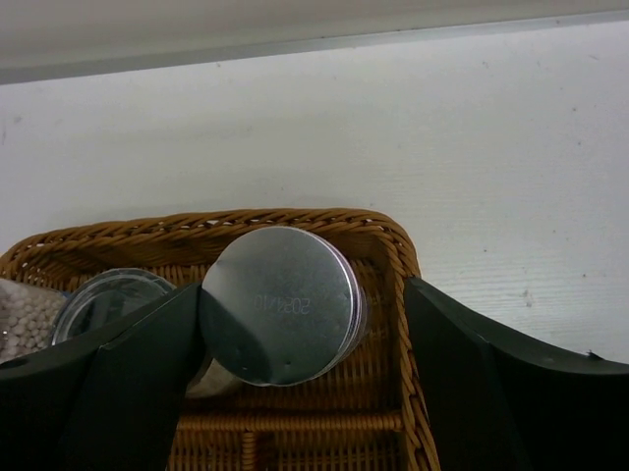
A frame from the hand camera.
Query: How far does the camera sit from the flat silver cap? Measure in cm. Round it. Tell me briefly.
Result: 13 cm.
